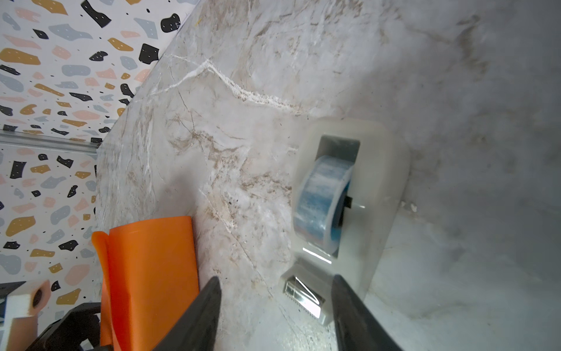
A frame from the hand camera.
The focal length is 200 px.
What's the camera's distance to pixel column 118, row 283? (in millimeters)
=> Roughly 209 millimeters
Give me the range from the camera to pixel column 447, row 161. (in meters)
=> Roughly 0.116 meters
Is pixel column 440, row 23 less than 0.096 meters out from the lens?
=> No
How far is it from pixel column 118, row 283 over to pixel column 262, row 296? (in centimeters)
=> Roughly 15.5 centimeters
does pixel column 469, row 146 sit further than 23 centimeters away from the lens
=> No
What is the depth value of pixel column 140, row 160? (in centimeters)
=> Roughly 43.4 centimeters
